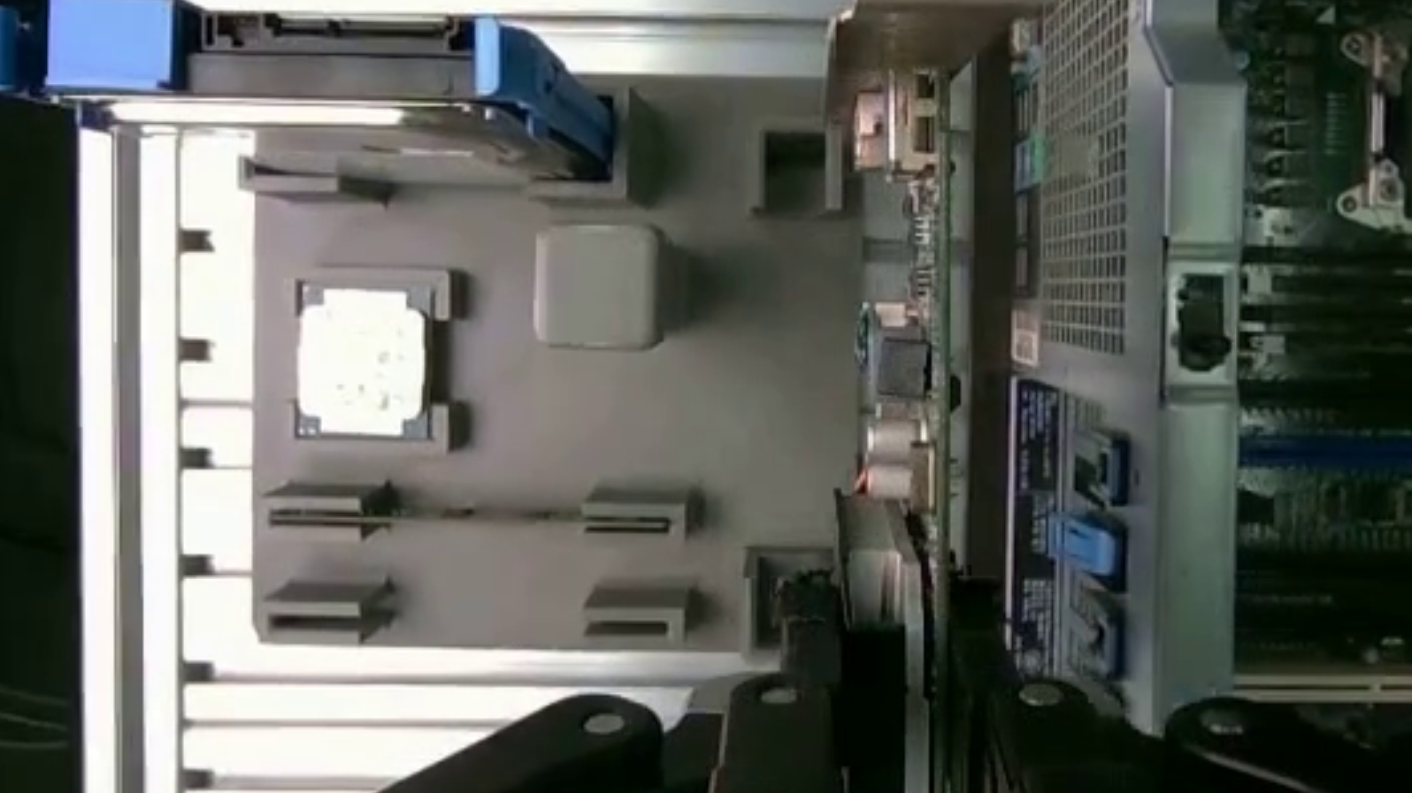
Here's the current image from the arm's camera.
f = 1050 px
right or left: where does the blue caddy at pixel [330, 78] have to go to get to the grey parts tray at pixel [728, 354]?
Right

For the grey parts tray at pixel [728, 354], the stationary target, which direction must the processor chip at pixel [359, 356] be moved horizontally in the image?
Right

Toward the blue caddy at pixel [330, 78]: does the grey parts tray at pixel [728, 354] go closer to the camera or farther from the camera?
Closer

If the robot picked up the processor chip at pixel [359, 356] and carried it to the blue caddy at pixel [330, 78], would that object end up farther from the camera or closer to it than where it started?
Closer

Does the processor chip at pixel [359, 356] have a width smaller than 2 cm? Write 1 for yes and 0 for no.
0

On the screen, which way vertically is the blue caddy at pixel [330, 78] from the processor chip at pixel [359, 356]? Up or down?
Up

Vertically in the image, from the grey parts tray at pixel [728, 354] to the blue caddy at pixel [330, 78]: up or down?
Up

